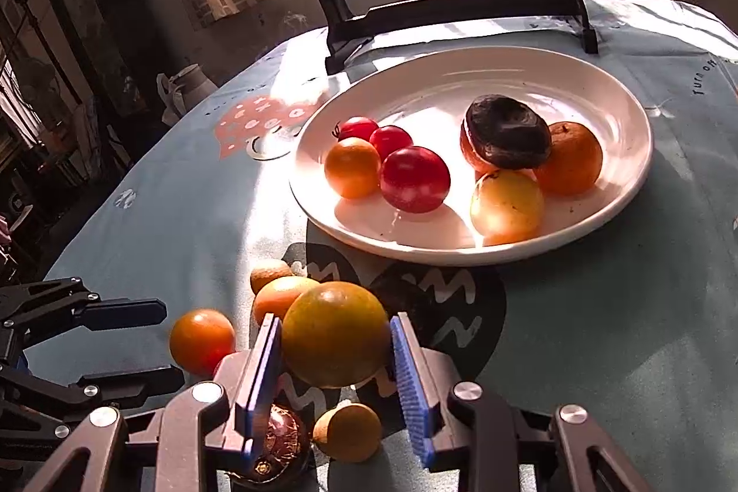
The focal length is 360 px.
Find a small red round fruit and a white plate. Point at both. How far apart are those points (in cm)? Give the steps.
Small red round fruit: pixel (413, 176), depth: about 19.0 cm
White plate: pixel (423, 94), depth: about 31.0 cm
Gap in the image plane: about 10.4 cm
Depth gap = 31.0 - 19.0 = 12.0 cm
Straight-line distance = sqrt(gap in the image plane^2 + depth gap^2) = sqrt(10.4^2 + 12.0^2) = 15.9 cm
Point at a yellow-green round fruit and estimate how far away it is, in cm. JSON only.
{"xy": [335, 330], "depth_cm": 10.8}
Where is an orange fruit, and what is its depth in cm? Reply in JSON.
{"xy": [570, 171], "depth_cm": 16.0}
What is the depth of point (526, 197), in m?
0.148
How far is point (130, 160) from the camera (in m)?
1.796
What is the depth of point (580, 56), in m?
0.301
